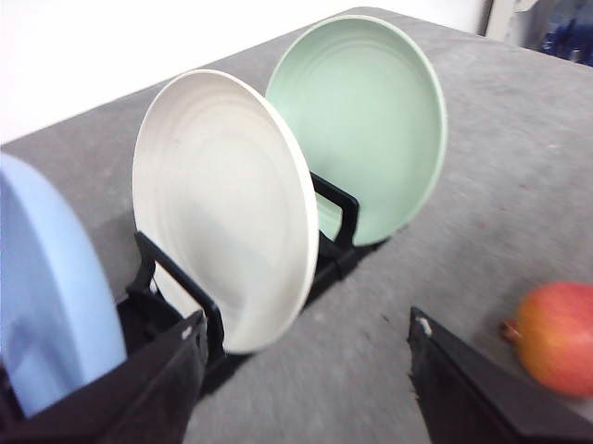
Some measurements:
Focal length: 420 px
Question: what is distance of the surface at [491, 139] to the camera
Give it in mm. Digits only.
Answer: 559

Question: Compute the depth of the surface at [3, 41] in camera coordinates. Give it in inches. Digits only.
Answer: 20.0

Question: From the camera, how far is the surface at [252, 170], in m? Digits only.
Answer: 0.313

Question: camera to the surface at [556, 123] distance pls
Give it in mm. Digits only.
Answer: 585

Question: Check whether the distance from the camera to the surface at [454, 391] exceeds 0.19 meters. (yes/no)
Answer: no

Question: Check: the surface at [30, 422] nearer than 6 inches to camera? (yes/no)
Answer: yes

